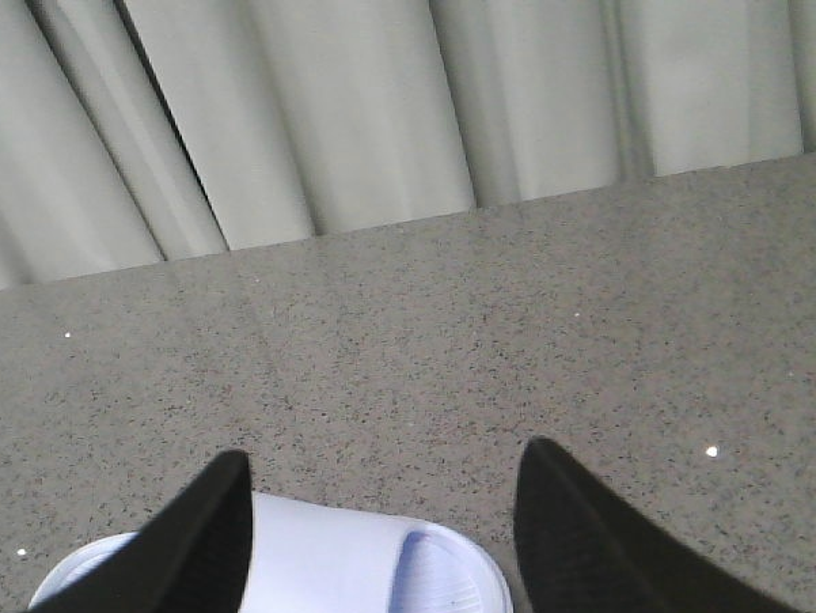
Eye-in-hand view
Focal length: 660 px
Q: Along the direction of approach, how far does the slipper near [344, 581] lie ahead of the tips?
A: around 5.1 inches
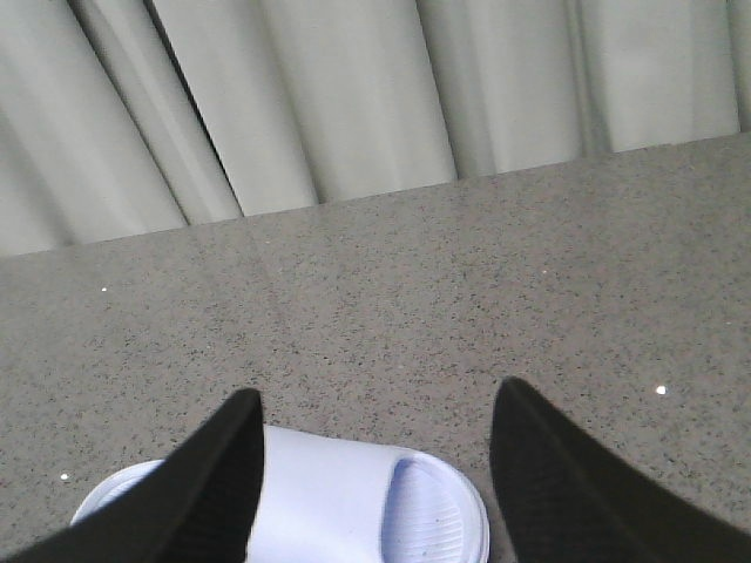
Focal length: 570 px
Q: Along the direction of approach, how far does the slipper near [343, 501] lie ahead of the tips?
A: around 5.1 inches
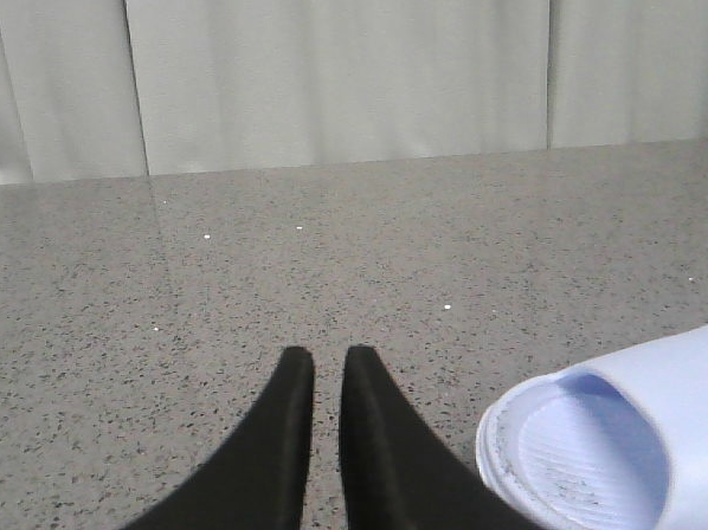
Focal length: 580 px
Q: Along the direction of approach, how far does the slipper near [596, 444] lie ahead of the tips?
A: around 2.7 inches
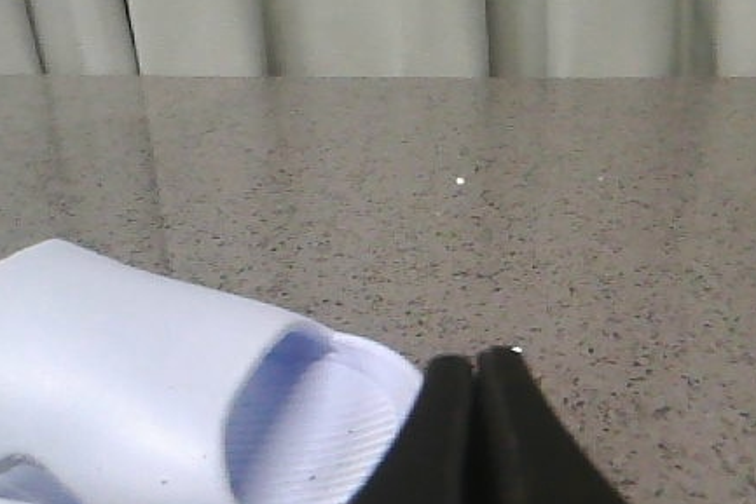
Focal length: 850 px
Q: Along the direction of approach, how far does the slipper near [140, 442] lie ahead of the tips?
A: around 2.6 inches
